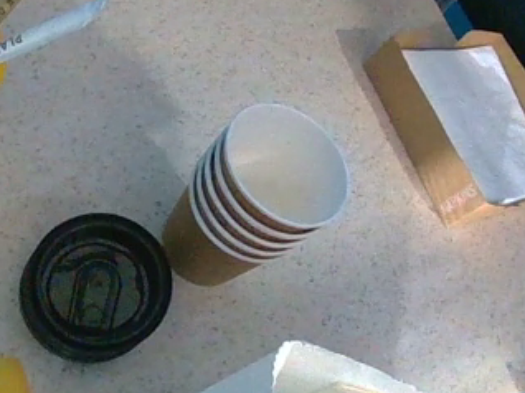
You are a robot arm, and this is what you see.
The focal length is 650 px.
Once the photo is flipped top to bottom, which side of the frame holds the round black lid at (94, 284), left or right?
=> left
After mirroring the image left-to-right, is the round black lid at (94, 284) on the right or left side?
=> right
